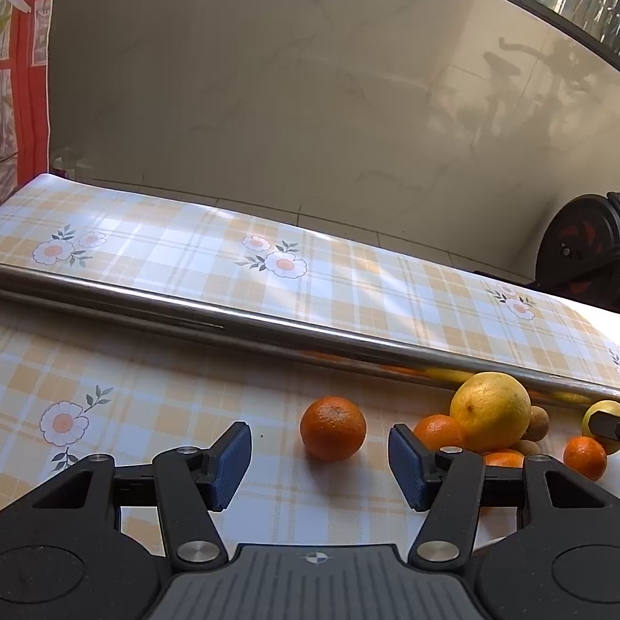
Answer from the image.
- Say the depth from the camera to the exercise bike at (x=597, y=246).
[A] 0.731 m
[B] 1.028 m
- [B] 1.028 m
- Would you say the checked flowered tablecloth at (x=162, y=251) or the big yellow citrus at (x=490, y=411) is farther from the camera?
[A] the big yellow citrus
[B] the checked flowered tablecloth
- [B] the checked flowered tablecloth
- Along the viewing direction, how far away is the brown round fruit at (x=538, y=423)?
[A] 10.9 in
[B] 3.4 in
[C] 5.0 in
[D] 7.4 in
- [A] 10.9 in
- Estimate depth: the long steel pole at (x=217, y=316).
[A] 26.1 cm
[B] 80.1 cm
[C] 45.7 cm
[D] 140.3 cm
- [A] 26.1 cm
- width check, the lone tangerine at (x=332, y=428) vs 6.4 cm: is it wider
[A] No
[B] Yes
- [A] No
